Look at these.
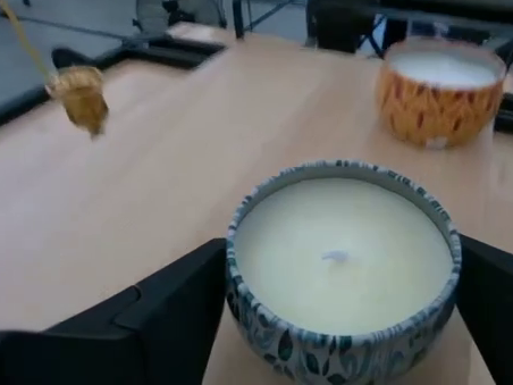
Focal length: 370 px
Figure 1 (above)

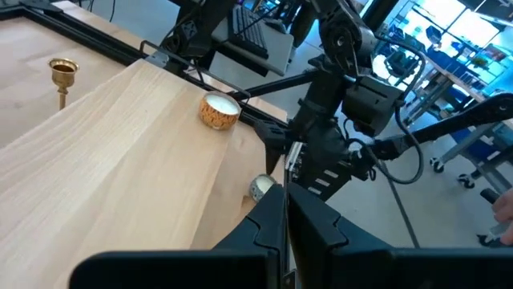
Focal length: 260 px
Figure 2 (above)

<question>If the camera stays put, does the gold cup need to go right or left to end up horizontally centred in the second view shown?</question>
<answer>right</answer>
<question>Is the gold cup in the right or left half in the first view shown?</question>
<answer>left</answer>
